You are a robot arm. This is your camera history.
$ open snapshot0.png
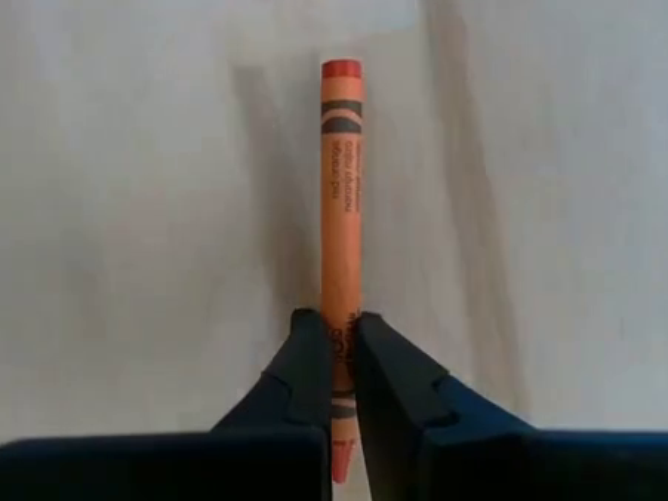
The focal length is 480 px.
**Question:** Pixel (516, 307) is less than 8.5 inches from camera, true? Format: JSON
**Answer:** {"value": true}

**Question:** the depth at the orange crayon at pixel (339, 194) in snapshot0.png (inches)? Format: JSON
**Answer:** {"value_in": 3.9}

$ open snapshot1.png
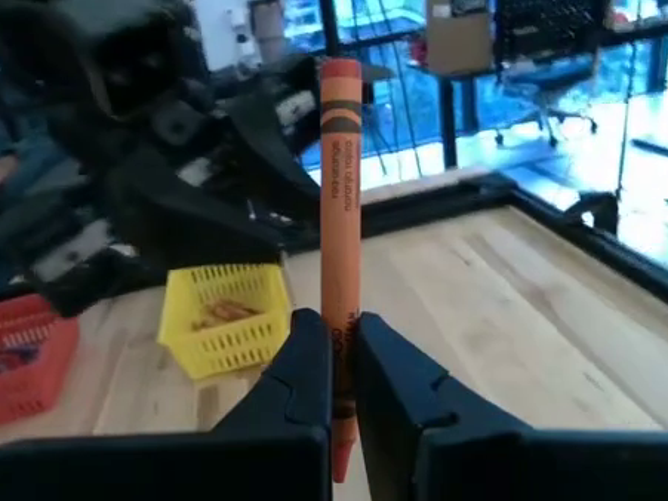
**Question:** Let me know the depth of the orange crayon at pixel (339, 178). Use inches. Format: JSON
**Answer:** {"value_in": 3.9}

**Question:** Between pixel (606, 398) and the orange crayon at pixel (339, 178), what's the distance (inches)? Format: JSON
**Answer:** {"value_in": 13.1}

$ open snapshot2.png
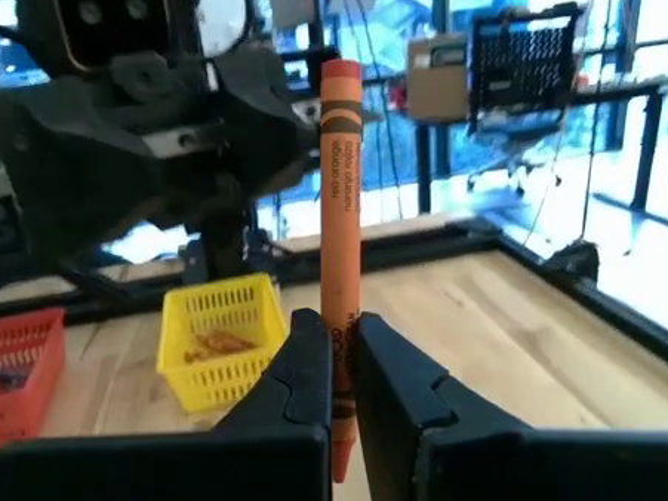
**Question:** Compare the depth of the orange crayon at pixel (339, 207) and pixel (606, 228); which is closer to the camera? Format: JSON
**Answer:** {"value": "orange crayon at pixel (339, 207)"}

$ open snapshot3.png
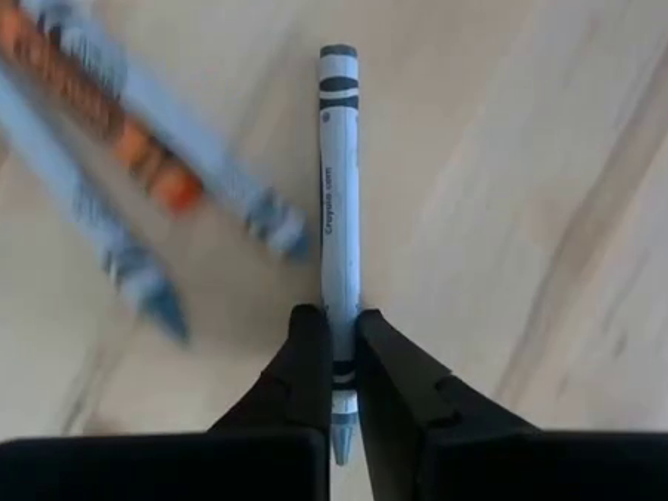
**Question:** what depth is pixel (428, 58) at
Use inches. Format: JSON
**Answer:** {"value_in": 4.1}

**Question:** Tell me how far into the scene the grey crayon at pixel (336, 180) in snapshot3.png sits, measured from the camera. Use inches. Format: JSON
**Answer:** {"value_in": 3.9}

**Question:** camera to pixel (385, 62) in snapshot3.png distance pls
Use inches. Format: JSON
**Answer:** {"value_in": 4.1}

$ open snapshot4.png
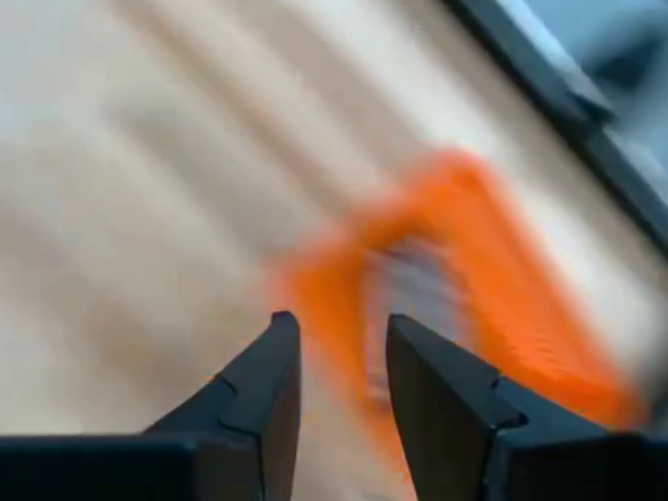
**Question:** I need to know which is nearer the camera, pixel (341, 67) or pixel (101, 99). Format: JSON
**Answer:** {"value": "pixel (101, 99)"}

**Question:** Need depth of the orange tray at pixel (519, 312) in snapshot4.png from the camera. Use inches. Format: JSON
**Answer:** {"value_in": 10.4}

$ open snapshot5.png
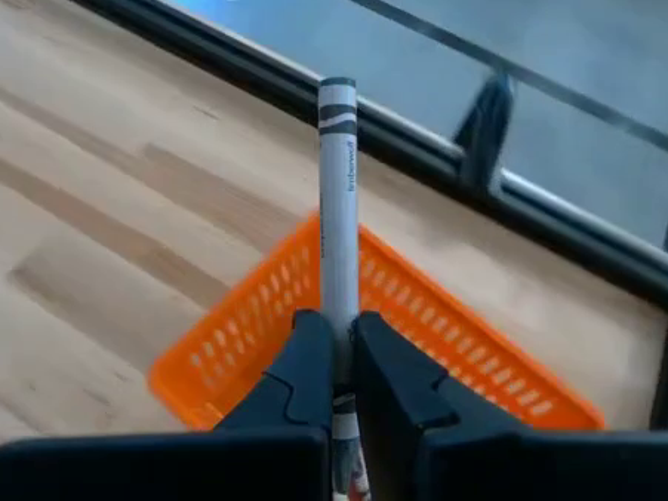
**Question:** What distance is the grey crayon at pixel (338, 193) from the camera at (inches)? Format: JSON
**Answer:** {"value_in": 4.0}

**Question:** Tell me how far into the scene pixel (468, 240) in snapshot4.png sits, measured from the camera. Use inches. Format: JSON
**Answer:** {"value_in": 10.3}

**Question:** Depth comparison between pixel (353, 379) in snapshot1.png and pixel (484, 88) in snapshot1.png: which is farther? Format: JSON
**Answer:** {"value": "pixel (484, 88) in snapshot1.png"}

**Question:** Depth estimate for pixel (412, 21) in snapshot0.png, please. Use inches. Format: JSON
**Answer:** {"value_in": 4.1}

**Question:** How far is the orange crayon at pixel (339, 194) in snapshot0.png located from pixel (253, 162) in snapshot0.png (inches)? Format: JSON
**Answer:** {"value_in": 1.0}

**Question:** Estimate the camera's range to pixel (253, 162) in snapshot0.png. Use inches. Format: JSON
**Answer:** {"value_in": 4.4}

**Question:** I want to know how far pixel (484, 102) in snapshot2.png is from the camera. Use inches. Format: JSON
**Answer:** {"value_in": 85.8}

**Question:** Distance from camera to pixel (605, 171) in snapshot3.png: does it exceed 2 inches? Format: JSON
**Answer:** {"value": true}

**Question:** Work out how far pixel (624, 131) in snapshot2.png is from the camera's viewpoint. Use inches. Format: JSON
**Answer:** {"value_in": 149.7}

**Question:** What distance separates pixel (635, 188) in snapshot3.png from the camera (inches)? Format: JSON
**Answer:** {"value_in": 4.4}

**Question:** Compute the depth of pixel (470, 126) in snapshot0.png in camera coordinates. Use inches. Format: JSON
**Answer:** {"value_in": 4.2}

